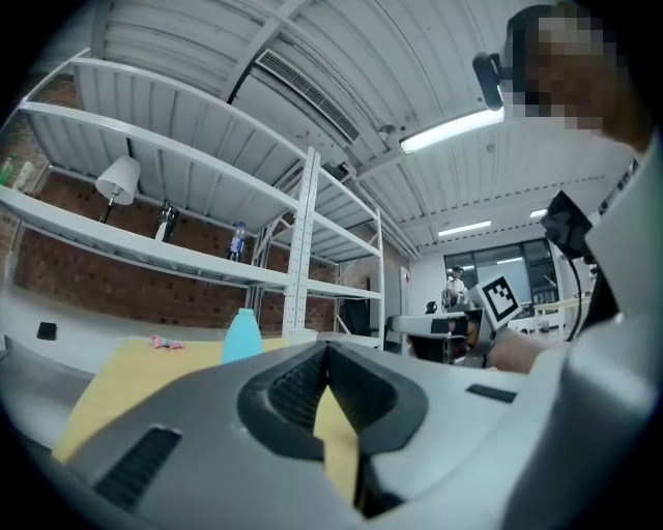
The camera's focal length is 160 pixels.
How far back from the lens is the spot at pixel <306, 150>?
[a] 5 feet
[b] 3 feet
[a] 5 feet

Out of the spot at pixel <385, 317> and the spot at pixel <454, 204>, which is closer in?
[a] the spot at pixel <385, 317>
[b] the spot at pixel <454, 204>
[a] the spot at pixel <385, 317>

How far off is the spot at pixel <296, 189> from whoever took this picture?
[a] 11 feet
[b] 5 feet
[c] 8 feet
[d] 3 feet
[d] 3 feet

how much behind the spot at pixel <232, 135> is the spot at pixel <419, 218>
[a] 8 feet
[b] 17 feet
[a] 8 feet

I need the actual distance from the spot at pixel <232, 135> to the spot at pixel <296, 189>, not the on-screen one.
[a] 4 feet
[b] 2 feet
[b] 2 feet

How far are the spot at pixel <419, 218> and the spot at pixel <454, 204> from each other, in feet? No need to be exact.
3 feet

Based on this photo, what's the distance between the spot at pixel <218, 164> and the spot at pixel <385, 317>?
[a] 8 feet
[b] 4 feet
[a] 8 feet

